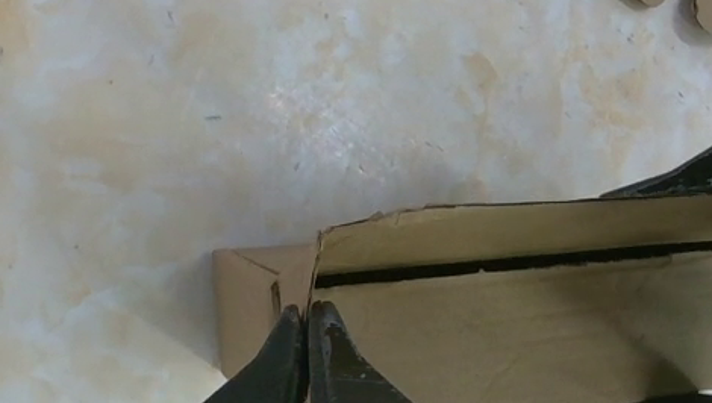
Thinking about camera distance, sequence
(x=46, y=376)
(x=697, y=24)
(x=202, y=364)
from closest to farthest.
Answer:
(x=46, y=376) < (x=202, y=364) < (x=697, y=24)

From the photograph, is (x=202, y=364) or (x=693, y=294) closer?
(x=693, y=294)

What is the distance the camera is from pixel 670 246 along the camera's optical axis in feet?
0.709

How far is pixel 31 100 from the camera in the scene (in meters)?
0.241

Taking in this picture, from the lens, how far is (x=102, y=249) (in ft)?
0.811

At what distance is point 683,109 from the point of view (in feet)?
1.155

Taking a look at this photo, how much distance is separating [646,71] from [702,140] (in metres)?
0.049

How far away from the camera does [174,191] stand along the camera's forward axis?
258 mm

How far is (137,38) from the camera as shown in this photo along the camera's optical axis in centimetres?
25.7

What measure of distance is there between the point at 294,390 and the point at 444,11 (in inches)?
9.57

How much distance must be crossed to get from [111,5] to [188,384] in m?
0.153

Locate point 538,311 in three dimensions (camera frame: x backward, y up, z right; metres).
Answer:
(-0.193, -0.032, 0.053)

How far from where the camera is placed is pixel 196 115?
0.263m

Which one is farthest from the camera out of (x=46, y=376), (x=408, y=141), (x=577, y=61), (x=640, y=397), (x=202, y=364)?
(x=577, y=61)

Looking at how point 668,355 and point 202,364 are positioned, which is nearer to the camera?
point 668,355

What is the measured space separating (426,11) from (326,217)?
0.105 m

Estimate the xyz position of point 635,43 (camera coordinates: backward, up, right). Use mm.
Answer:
(-343, 79, 140)

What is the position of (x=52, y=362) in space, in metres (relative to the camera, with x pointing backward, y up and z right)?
(-0.238, -0.061, -0.116)

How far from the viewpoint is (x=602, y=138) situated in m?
0.333

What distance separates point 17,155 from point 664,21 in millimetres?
315

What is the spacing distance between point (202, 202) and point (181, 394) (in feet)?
0.255

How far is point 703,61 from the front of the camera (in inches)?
14.10

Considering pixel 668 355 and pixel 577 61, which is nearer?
pixel 668 355
